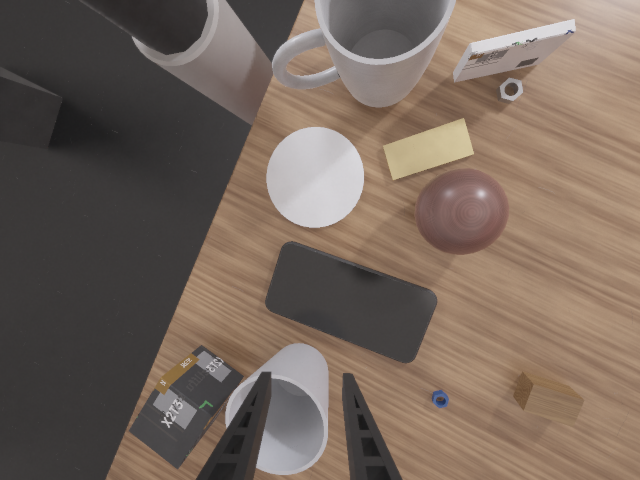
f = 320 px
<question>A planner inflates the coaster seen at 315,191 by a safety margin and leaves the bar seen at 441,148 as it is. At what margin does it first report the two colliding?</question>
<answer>about 21 mm</answer>
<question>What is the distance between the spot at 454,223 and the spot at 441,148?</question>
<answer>about 85 mm</answer>
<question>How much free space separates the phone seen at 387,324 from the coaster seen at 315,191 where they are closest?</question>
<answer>about 17 mm</answer>
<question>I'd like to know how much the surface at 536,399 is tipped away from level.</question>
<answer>about 0°</answer>
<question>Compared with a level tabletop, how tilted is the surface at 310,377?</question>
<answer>about 82°</answer>
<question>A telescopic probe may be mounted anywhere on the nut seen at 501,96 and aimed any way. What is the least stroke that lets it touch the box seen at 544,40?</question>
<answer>about 8 mm</answer>
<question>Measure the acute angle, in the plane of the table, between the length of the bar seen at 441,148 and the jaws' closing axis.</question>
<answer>about 19°</answer>
